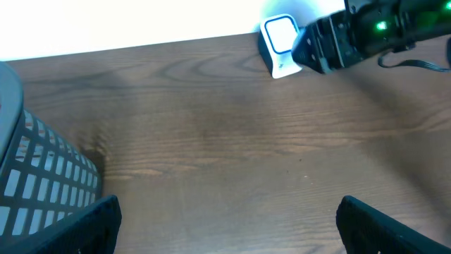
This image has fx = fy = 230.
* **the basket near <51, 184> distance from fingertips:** 30 cm
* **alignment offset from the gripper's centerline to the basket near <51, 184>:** left by 22 cm and down by 12 cm
